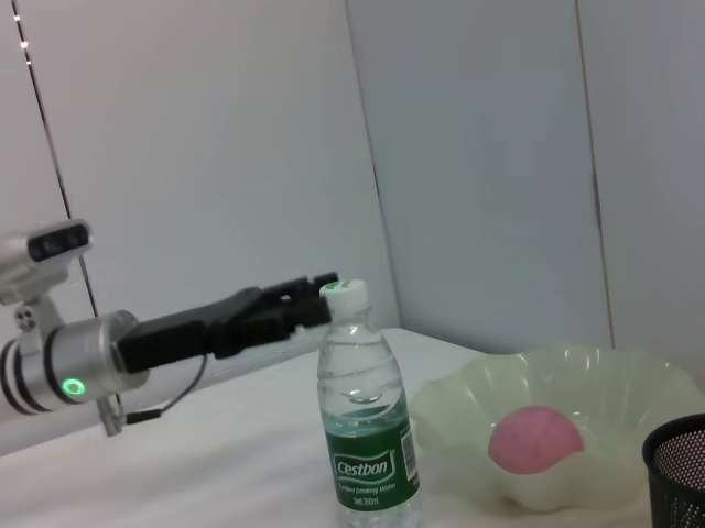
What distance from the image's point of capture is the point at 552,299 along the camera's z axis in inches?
26.98

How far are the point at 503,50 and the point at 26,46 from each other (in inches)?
20.05

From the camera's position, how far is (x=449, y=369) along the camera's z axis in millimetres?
772

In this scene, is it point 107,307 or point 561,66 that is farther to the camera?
point 107,307

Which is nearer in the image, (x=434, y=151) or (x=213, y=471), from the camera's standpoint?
(x=213, y=471)

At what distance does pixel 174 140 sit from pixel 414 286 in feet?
1.23

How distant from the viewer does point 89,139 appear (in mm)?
774

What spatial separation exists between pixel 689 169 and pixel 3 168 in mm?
676

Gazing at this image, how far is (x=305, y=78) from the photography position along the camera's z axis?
2.941 ft

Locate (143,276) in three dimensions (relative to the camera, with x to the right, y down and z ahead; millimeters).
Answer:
(-265, 14, 820)

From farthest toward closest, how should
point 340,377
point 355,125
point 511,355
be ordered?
1. point 355,125
2. point 511,355
3. point 340,377

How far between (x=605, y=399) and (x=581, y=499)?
0.433 ft

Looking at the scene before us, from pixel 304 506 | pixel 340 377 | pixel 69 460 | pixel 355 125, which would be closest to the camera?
pixel 340 377

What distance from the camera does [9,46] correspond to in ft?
2.37

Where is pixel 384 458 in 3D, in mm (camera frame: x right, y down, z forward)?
(17, 128, 445)

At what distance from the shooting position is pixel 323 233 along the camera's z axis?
36.56 inches

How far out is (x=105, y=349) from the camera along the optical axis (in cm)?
46.6

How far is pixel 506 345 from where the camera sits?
2.565ft

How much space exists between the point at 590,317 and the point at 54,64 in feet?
2.07

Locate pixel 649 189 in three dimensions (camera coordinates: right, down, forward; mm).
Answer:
(234, -61, 543)

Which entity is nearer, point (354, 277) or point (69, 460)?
point (69, 460)

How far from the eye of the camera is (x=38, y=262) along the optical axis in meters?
0.46

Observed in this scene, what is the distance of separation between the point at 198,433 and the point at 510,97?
0.47 meters
